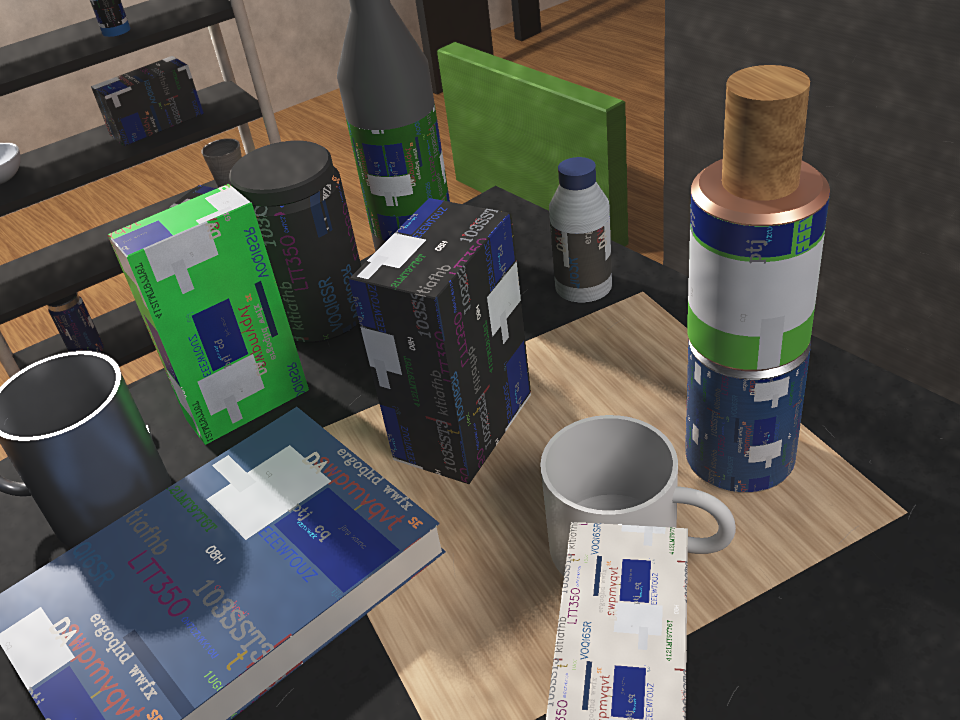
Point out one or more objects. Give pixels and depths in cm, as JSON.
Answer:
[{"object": "jar", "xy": [304, 234], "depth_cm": 76.2}, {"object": "box", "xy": [445, 336], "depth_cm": 60.5}]

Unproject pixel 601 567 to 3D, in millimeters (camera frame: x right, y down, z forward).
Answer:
(66, 112, 528)

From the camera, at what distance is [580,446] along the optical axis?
0.63m

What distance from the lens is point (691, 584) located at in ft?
1.98

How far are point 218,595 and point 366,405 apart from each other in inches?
8.28

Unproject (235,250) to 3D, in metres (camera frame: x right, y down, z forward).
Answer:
(-0.172, -0.077, 0.686)

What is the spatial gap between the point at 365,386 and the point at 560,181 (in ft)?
0.74

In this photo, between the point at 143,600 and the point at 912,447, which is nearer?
the point at 143,600

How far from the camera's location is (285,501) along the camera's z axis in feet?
2.15

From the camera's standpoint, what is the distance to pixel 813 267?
1.782 feet

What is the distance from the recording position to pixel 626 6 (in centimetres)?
351.9

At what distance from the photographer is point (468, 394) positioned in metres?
0.65

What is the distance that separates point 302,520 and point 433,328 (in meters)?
0.16

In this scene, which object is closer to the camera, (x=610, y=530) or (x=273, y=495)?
(x=610, y=530)

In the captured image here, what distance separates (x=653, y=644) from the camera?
0.49m

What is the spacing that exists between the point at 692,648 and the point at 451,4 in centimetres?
276.2

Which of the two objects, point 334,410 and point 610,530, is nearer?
point 610,530

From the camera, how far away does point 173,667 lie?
56.6 centimetres
